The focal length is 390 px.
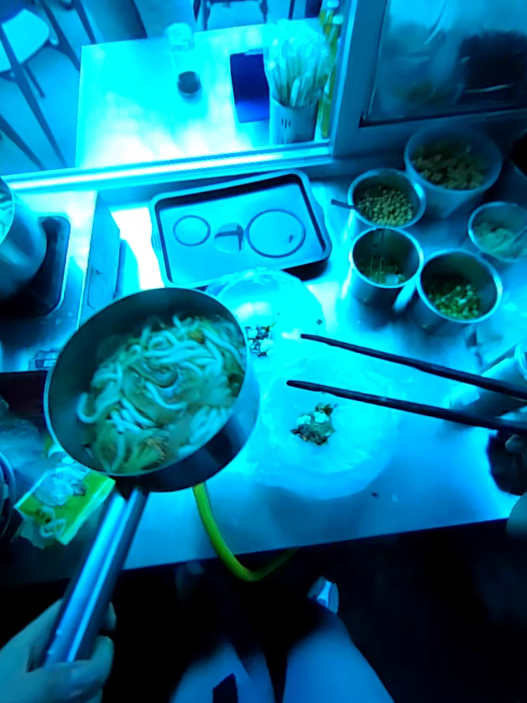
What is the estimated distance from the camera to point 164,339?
1.323ft

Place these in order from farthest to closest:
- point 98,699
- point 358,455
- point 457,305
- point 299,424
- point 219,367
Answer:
point 457,305 > point 299,424 > point 358,455 > point 219,367 > point 98,699

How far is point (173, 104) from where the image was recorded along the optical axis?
101.8cm

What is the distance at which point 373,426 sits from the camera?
529 mm

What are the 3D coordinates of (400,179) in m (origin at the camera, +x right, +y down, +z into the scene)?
(0.259, -0.325, 0.731)

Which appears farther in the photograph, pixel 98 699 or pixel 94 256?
pixel 94 256

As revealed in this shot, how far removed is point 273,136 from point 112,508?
2.628ft

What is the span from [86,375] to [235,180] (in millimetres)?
562

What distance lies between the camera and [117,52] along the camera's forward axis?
1034mm

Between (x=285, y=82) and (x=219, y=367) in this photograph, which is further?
(x=285, y=82)

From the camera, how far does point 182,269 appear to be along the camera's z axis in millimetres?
714

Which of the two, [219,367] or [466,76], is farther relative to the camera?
[466,76]

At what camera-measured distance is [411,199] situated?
726 millimetres

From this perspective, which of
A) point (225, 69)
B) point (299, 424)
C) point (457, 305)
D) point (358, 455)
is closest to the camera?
point (358, 455)

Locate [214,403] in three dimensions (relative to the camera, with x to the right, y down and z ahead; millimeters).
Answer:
(-44, 47, 349)

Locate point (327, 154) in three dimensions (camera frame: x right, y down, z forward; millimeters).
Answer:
(129, -399, 785)

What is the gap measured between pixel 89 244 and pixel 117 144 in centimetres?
38.4

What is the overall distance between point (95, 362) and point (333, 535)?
0.468 m

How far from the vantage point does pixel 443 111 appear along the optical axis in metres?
0.780

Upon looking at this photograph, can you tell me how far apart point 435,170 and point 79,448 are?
77.0 cm

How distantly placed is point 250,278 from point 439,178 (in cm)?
44.3

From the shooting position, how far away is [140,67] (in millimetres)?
1061

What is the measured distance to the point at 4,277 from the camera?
0.547 meters
